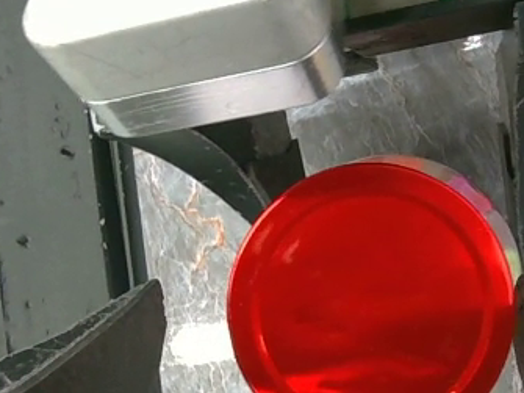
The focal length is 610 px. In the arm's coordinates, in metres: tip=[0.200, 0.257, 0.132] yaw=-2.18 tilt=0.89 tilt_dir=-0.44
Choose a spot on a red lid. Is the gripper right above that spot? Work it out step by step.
Red lid: at (371, 296)
Spot straight below the gripper: (338, 304)
Offset right in the image: about 0.011 m
Offset up in the image: about 0.003 m
Image right, in the arm's axes = (cos(yaw), sin(yaw)) = (cos(-2.18), sin(-2.18)) = (-0.572, -0.820)
Image up, in the arm's axes = (-sin(yaw), cos(yaw)) = (0.820, -0.572)
Move = offset right * image right + offset up * image up = 0.011 * (-0.572, -0.820) + 0.003 * (0.820, -0.572) = (-0.004, -0.011) m
New position = tip + move = (0.200, 0.257) + (-0.004, -0.011) = (0.196, 0.246) m
Length of the move = sqrt((-0.004)^2 + (-0.011)^2) = 0.012 m
Lined up (within 0.02 m)? 0.012 < 0.02, so yes
